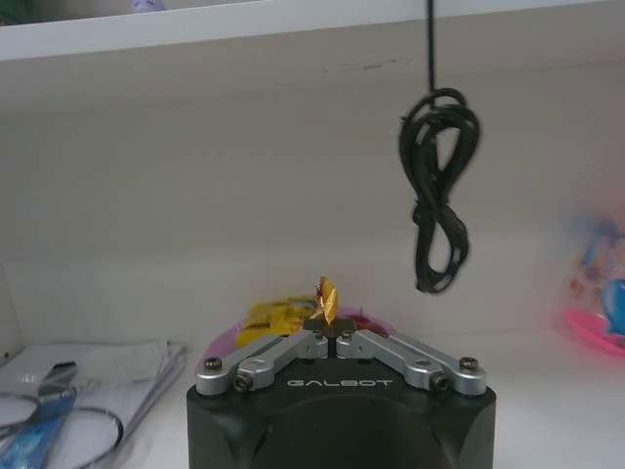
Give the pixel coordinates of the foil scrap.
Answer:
(326,298)

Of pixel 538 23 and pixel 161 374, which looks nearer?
pixel 538 23

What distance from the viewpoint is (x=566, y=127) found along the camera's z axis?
0.44m

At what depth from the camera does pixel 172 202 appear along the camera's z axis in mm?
482

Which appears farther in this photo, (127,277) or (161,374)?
(127,277)

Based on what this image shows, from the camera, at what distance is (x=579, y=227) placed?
18.54 inches

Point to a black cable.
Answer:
(437, 187)

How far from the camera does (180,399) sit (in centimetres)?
42.7

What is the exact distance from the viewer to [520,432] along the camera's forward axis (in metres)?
0.34

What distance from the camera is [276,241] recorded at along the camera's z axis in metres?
0.49

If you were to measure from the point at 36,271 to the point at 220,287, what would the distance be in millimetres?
251

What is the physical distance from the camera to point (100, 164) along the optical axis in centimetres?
47.3

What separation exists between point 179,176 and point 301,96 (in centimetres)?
17.8

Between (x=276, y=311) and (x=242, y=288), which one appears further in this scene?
(x=242, y=288)

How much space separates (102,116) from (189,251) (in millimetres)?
194

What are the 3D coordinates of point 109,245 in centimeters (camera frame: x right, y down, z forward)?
(-25.9, 1.1, 49.9)

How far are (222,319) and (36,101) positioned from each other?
1.054 feet

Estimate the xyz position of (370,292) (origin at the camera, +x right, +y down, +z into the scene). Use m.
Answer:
(0.083, 0.073, 0.502)

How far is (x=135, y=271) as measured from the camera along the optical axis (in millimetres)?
506
